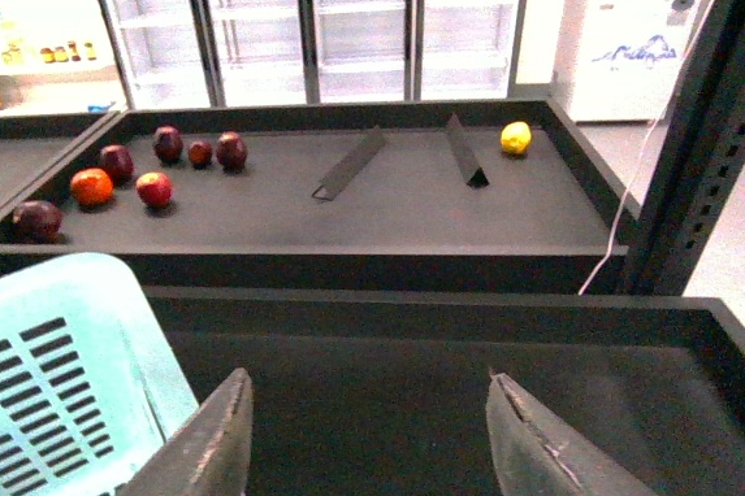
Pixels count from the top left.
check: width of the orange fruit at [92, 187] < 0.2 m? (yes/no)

Yes.

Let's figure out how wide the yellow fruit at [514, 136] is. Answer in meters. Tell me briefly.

0.072 m, roughly.

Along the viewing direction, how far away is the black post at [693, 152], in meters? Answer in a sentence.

It's about 0.607 m away.

